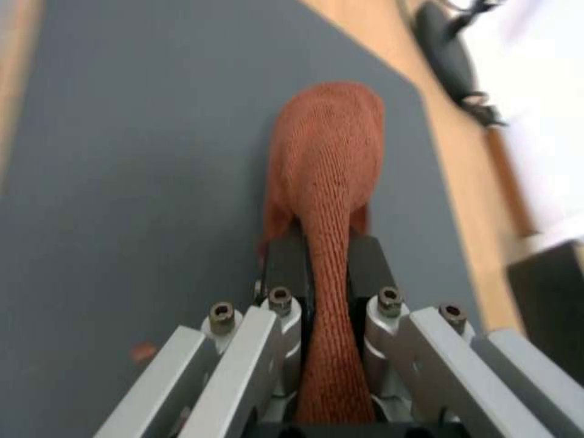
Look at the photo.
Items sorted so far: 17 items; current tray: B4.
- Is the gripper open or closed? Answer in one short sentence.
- The gripper is partly open, with knitted fabric between its fingers.
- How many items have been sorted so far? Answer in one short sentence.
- So far, 17 items have been sorted.
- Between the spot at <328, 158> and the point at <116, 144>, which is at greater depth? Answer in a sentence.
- The point at <116, 144> sits farther back.
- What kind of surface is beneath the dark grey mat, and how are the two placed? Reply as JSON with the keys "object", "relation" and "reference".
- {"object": "dark grey mat", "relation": "on", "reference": "light wooden surface"}
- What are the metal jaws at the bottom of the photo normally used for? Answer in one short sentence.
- They are used for gripping and holding objects.
